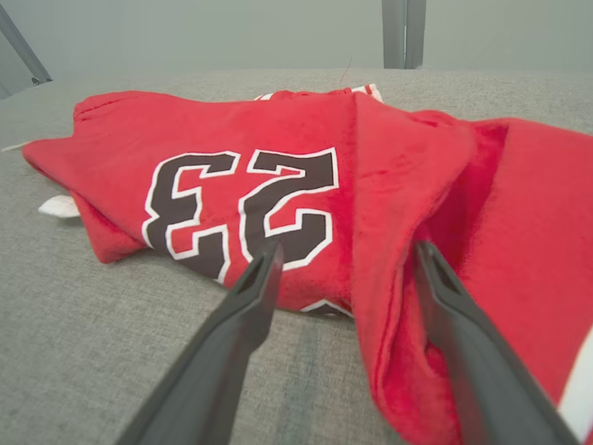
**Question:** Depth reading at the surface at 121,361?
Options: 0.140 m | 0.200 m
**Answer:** 0.140 m

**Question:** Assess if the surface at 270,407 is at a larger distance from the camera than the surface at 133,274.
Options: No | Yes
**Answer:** No

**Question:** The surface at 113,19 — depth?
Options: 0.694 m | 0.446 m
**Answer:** 0.694 m

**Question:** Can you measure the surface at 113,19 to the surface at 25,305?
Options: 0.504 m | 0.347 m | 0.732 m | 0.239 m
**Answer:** 0.732 m

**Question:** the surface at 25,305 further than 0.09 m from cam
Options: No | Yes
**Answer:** Yes

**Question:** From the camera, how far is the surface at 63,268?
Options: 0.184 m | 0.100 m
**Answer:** 0.184 m

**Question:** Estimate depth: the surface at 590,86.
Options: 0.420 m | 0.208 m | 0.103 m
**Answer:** 0.208 m

